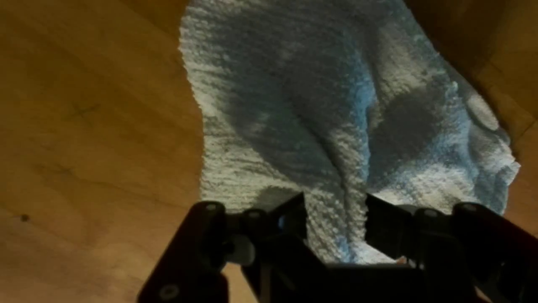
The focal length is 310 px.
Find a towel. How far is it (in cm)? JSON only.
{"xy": [346, 118], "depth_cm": 15.0}
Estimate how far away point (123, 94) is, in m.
0.176
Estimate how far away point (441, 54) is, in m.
0.168
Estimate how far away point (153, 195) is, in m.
0.197
